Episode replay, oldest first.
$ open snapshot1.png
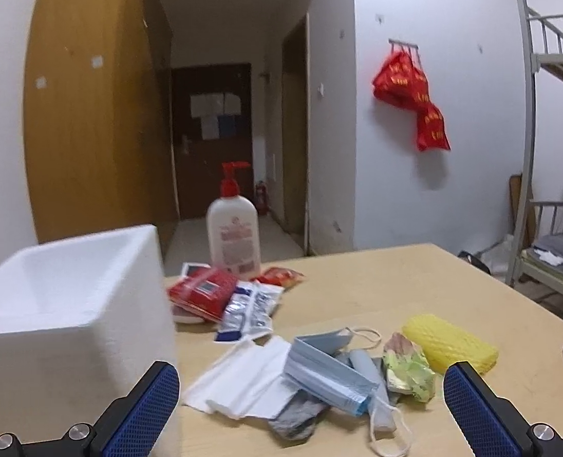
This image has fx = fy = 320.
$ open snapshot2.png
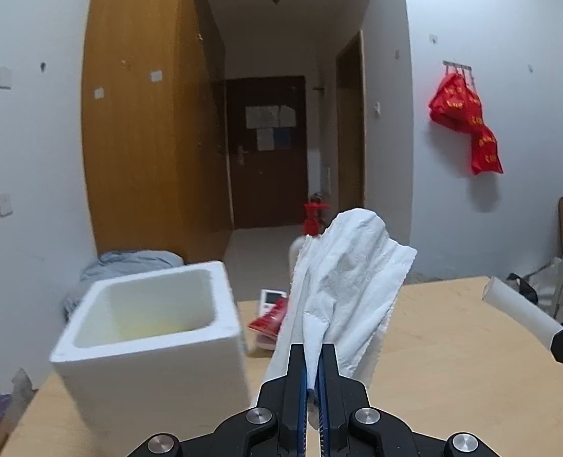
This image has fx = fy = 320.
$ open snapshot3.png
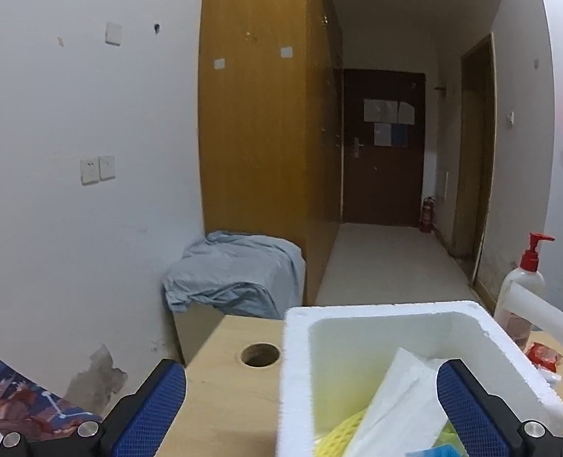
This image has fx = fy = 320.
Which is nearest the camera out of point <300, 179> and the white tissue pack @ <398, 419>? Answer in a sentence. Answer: Of point <300, 179> and the white tissue pack @ <398, 419>, the shallower in depth is the white tissue pack @ <398, 419>.
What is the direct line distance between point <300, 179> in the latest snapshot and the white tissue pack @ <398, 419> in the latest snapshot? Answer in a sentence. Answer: Measured point to point, point <300, 179> in the latest snapshot and the white tissue pack @ <398, 419> in the latest snapshot are 145.3 cm apart.
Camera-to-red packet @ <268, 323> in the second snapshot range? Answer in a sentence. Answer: Looking through the camera, the red packet @ <268, 323> in the second snapshot is about 45.2 cm away.
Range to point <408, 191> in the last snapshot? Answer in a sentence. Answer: Along the camera's viewing axis, point <408, 191> in the last snapshot is 386.7 cm out.
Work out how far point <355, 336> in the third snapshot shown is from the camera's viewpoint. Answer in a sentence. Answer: Relative to the camera, point <355, 336> in the third snapshot shown sits at a depth of 24.1 cm.
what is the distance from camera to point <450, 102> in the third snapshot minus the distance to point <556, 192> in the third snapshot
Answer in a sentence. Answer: Taking point <556, 192> in the third snapshot as the reference, point <450, 102> in the third snapshot is farther away by 178.2 cm.
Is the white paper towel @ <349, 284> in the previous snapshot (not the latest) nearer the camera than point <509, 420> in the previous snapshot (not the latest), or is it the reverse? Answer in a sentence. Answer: Between the white paper towel @ <349, 284> in the previous snapshot (not the latest) and point <509, 420> in the previous snapshot (not the latest), the lens is nearest to the white paper towel @ <349, 284> in the previous snapshot (not the latest).
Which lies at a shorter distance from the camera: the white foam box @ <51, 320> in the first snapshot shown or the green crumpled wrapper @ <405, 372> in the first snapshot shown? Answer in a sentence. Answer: Checking the white foam box @ <51, 320> in the first snapshot shown against the green crumpled wrapper @ <405, 372> in the first snapshot shown, the one with less depth is the white foam box.
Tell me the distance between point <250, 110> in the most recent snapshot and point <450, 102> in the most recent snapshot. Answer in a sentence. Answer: distance from point <250, 110> in the most recent snapshot to point <450, 102> in the most recent snapshot is roughly 252.4 cm
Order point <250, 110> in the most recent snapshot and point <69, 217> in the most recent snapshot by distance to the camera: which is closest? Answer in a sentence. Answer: Point <250, 110> in the most recent snapshot and point <69, 217> in the most recent snapshot differ in depth, and the closer of them is point <69, 217> in the most recent snapshot.
